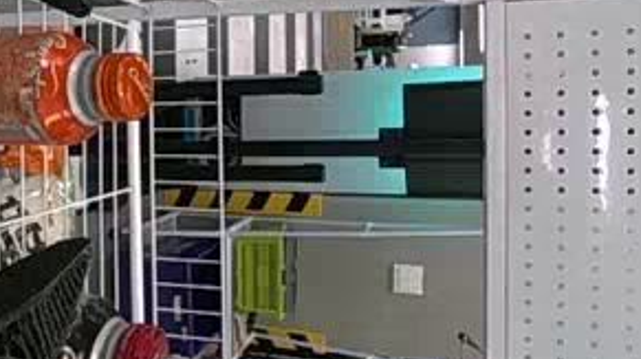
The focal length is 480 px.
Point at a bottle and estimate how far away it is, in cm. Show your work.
Position in the image: (25, 89)
Edges: (30, 34), (30, 144)
Size in pixels = 144 − 34 = 110 px
Actual size ≈ 6.1 cm
Distance from the camera = focal length × actual size ÷ size in pixels = 480 × 6.1 ÷ 110 = 26.6 cm
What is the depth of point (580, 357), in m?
0.392
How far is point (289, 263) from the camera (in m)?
1.989
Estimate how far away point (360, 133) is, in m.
2.115
